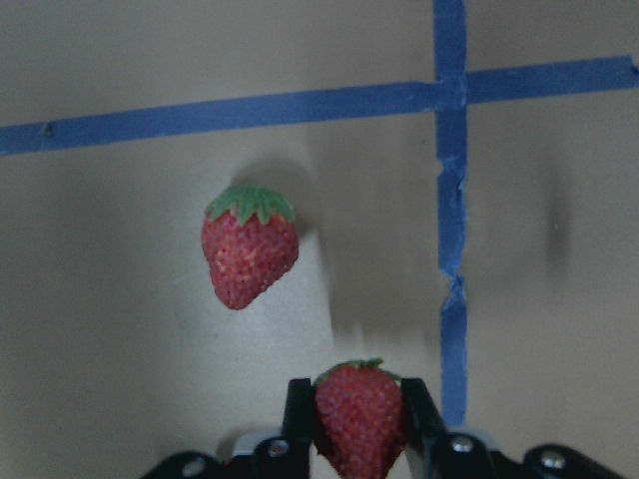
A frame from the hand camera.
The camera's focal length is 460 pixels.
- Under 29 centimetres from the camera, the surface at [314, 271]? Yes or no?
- Yes
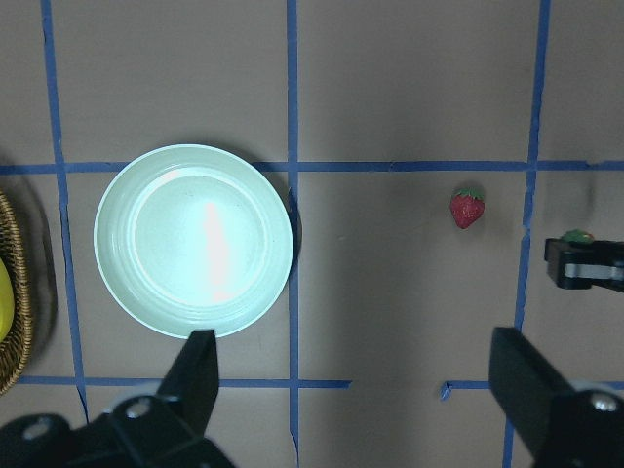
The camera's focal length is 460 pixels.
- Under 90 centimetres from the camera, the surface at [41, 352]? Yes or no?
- Yes
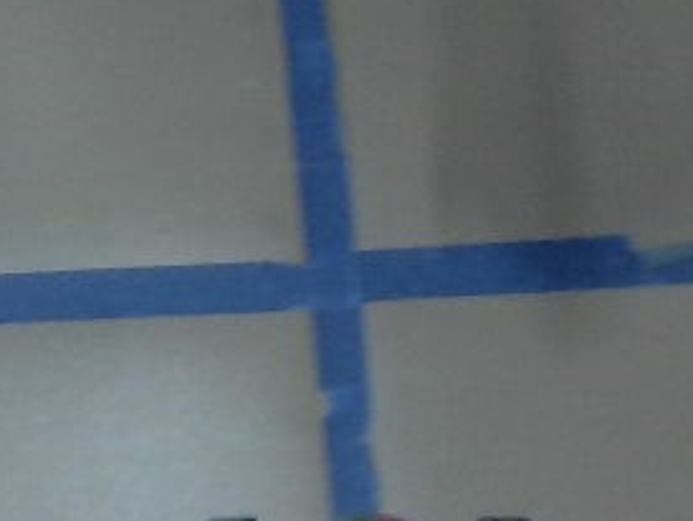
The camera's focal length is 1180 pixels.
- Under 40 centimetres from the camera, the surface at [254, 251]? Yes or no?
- Yes
